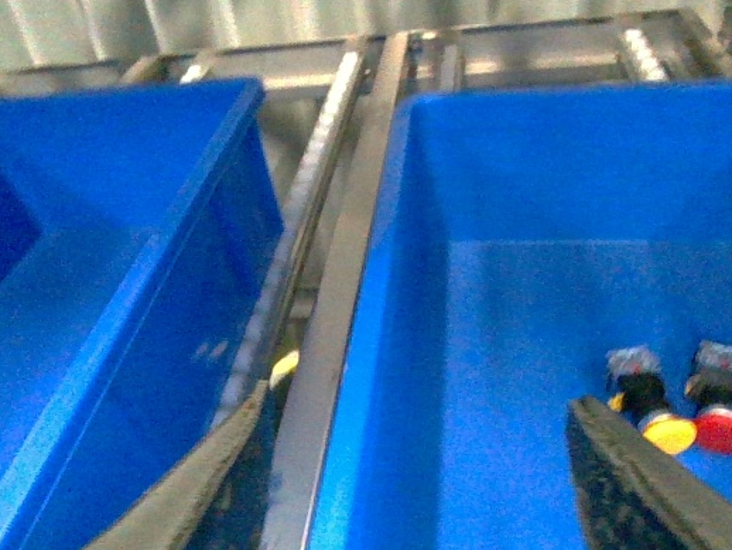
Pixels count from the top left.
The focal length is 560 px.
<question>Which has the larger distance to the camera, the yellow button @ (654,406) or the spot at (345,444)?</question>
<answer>yellow button @ (654,406)</answer>
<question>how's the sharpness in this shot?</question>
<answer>It's fairly soft, and the dark shapes at the bottom edge are especially blurry.</answer>
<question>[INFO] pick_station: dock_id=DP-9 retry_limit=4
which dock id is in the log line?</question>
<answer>DP-9</answer>
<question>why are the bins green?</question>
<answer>They aren't, they're blue.</answer>
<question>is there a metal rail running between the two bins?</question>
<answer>Yes, metal framing runs between them.</answer>
